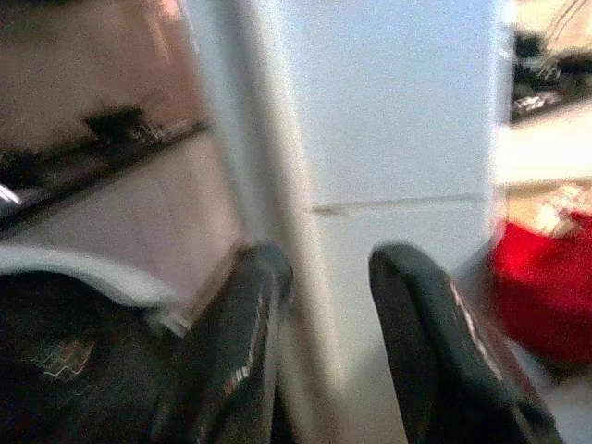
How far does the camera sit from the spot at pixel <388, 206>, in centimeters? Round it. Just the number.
28

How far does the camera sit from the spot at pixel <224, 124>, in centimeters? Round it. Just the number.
26

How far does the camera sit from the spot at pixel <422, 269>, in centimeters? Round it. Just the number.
8

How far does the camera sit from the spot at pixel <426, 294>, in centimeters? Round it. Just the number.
7

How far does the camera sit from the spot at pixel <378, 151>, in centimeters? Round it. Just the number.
26

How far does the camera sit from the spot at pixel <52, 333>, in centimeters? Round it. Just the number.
22

